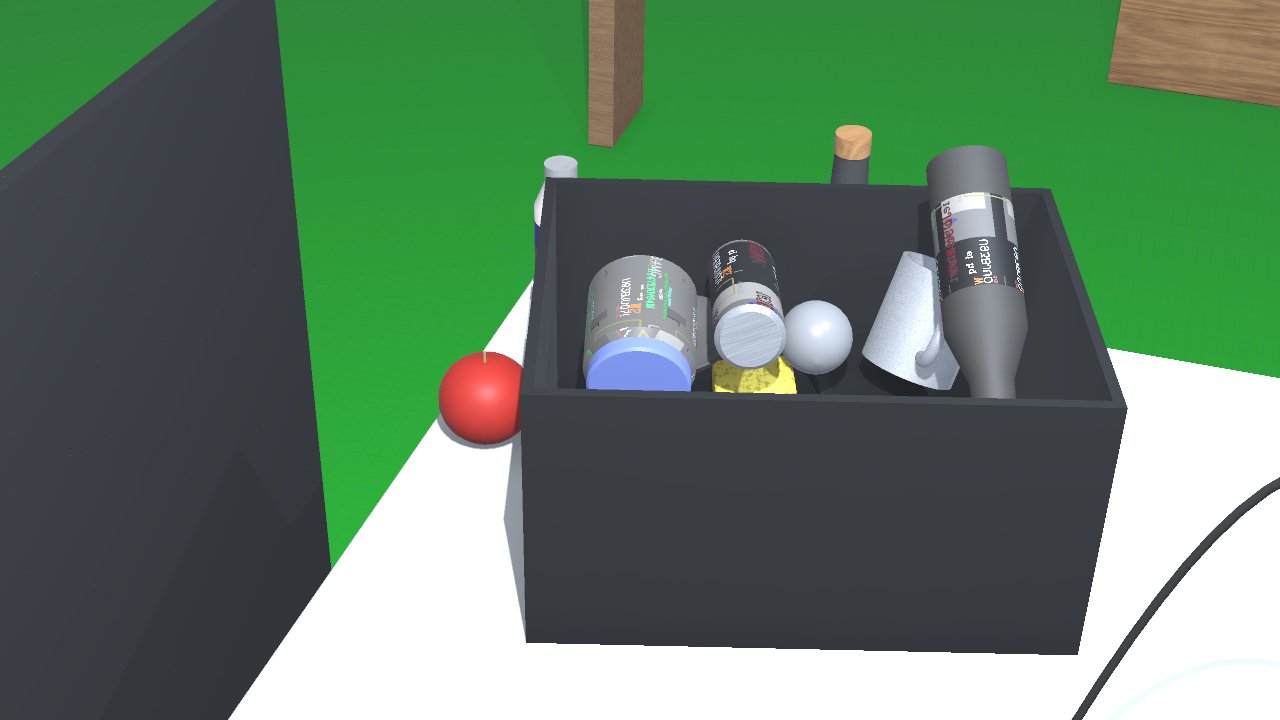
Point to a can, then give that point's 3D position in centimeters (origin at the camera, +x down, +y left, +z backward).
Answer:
[746, 305], at (-4.0, -7.8, -134.6)

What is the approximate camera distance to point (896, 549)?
1287mm

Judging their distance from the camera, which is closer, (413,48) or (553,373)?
(553,373)

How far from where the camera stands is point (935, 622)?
52.12 inches

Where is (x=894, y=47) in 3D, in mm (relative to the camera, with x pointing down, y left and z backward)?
(-746, -608, -4418)

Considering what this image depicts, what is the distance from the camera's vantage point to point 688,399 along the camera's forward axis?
1218 millimetres

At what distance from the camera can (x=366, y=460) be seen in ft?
9.956

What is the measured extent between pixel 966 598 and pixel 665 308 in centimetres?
29.9

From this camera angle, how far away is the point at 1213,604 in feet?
4.556

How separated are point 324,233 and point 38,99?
91.5 centimetres

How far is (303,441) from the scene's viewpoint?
200.9 cm

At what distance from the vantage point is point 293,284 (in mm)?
1912

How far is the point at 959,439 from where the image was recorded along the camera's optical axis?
4.045 feet

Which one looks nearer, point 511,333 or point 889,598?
point 889,598

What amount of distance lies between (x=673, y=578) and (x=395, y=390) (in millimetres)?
1952

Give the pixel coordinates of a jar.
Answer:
(641, 326)

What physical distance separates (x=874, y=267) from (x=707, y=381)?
0.175 metres

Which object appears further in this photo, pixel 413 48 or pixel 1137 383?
pixel 413 48

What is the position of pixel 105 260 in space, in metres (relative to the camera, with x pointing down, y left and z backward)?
(-0.083, 0.447, -1.548)
